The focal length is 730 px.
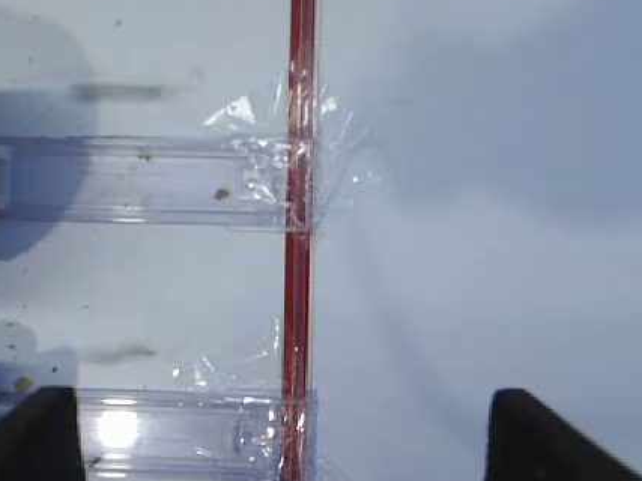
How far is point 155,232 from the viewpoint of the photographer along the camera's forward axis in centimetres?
30.5

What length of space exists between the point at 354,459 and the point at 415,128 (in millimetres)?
140

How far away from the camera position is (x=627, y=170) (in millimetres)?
302

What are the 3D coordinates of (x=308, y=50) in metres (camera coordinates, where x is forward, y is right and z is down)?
(0.300, -0.005, -0.078)

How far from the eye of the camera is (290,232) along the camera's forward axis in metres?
0.305

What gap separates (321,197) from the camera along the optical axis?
0.996 ft

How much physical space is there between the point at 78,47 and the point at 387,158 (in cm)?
13.5

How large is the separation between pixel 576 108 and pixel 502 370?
0.110 metres

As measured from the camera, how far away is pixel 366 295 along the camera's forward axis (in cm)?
30.6

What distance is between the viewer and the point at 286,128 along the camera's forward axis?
302 millimetres

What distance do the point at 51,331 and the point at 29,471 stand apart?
22.5 centimetres

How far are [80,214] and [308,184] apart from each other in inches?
3.82

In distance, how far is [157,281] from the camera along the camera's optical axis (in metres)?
0.306

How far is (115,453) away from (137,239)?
9.2cm

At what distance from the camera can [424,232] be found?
304mm

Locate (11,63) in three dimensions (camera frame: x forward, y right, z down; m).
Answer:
(0.301, -0.129, -0.073)

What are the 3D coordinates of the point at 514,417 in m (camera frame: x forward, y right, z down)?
(0.107, 0.028, 0.025)

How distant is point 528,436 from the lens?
103 mm
